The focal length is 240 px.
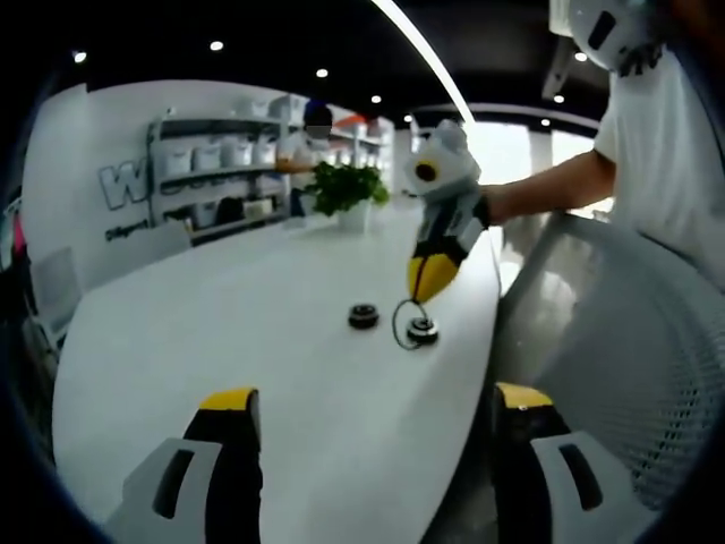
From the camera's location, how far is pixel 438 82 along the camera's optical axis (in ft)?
10.39

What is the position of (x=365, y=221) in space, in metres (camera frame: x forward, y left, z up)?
(0.994, 0.022, 0.240)

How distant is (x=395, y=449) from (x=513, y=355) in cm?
19.9

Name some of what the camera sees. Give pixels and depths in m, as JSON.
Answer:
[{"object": "shelves", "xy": [216, 173], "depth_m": 1.722}]

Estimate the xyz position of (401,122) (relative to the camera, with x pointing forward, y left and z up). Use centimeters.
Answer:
(465.5, -70.6, 355.1)

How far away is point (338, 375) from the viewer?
24.3cm

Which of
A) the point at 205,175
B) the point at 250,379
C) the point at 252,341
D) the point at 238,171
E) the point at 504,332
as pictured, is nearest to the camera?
the point at 250,379

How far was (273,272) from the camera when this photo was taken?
1.797ft

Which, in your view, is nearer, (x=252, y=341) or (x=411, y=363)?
(x=411, y=363)

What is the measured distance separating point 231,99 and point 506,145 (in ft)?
16.34

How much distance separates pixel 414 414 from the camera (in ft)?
0.63

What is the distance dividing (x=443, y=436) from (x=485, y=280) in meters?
0.38

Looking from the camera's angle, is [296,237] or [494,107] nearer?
[296,237]

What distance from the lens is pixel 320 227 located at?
3.613 feet

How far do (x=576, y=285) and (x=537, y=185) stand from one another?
0.491 feet

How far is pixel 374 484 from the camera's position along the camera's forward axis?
130 mm

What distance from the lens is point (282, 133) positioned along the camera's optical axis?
2169mm

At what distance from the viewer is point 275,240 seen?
0.88 meters
